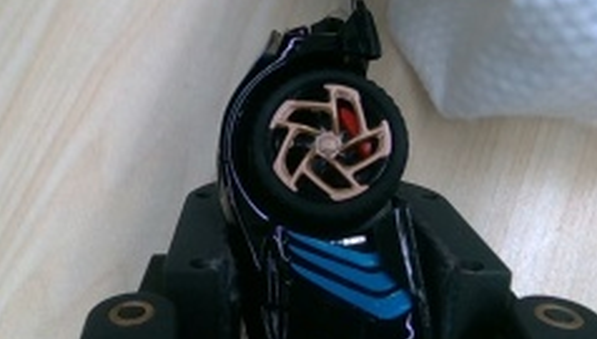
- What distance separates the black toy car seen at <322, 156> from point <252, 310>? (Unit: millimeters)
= 25
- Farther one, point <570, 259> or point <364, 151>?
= point <570, 259>
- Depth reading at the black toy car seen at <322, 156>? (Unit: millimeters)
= 82
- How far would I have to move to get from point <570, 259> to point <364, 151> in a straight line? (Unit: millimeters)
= 79
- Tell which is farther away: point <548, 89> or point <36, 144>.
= point <36, 144>
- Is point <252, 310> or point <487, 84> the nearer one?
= point <252, 310>
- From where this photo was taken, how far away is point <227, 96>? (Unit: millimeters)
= 153
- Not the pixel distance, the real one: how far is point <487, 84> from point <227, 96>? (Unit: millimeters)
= 69
